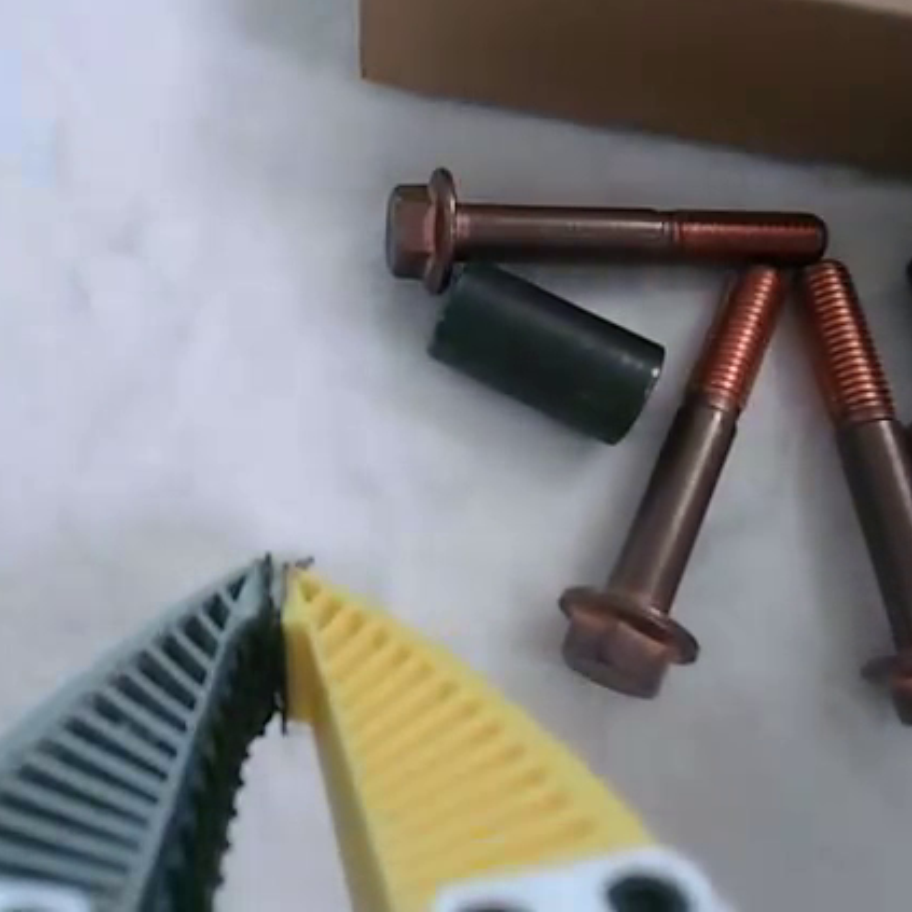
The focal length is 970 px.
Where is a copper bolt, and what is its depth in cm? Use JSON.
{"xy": [434, 231], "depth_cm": 16.0}
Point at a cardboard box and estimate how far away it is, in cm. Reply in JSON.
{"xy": [613, 1], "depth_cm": 15.1}
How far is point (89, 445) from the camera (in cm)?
16.5
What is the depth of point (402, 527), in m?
0.161
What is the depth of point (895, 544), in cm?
15.0
